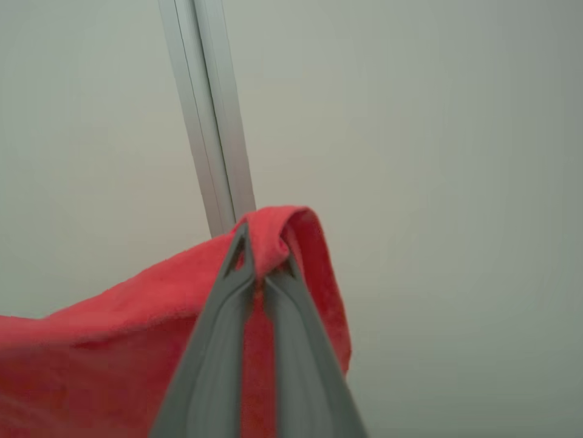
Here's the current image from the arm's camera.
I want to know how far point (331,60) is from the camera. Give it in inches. Approximately 12.5 inches.
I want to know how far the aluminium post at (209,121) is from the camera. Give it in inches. Approximately 13.6 inches.
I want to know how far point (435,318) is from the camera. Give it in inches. Approximately 16.0 inches.
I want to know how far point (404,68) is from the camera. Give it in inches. Approximately 12.4 inches.
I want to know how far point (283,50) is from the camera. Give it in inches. Approximately 12.4 inches.
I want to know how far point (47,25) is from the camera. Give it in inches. Approximately 12.6 inches.
